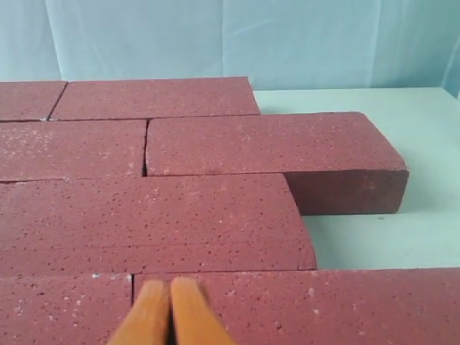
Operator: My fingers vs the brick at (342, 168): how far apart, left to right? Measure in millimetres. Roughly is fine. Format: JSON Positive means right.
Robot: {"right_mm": 154}
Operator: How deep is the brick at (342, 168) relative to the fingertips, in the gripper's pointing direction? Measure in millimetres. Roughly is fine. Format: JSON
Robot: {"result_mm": 274}
